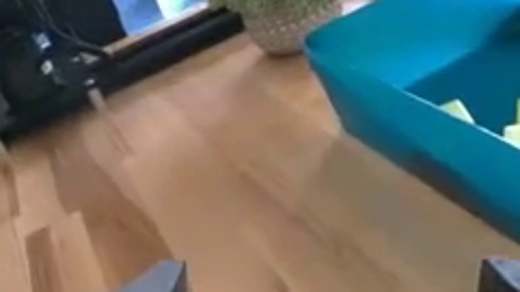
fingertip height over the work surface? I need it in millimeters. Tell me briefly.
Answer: The fingertips are 157 mm off the work surface.
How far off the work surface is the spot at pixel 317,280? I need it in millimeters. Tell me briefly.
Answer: The spot at pixel 317,280 is 0 mm above the work surface.
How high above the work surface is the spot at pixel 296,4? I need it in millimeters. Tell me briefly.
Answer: Relative to the work surface, the height of the spot at pixel 296,4 is 54 mm.
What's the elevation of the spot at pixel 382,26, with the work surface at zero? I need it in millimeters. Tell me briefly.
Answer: Measured up from the work surface, the spot at pixel 382,26 is at 51 mm.
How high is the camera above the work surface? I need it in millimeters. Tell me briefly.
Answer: The lens's height over the work surface is 227 mm.
